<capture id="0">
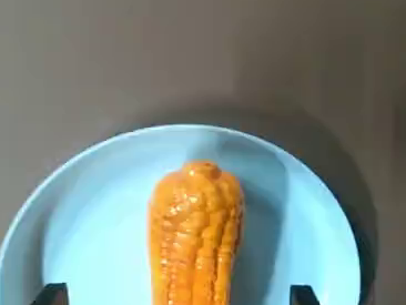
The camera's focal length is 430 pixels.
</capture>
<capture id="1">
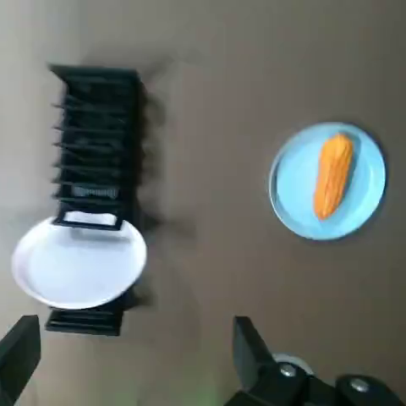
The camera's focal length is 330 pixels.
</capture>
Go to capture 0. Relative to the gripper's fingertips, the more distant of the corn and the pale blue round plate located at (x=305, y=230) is the pale blue round plate.
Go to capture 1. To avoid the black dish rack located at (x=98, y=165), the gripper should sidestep right.
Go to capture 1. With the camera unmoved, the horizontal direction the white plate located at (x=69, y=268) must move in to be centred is right.
